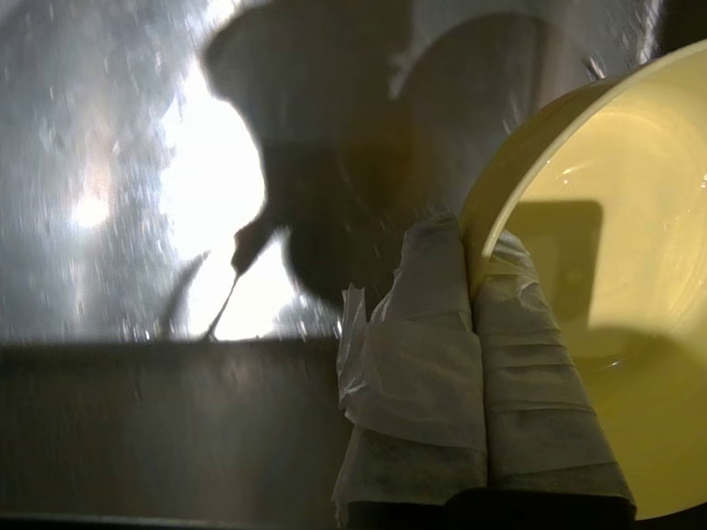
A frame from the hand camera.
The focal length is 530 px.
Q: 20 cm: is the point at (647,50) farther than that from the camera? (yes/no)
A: Yes.
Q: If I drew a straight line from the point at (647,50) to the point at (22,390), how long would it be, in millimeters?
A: 398 mm.
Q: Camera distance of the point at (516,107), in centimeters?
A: 29.8 cm.
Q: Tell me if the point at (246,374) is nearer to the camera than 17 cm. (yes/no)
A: No.
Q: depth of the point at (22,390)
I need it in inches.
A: 11.4 in.
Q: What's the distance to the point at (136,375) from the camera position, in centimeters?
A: 30.4 cm.
